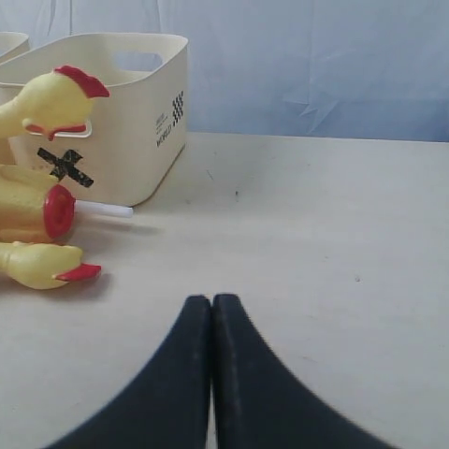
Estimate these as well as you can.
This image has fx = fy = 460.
(1) Are my fingertips within 100 cm of the thin white stick? Yes or no?
Solution: Yes
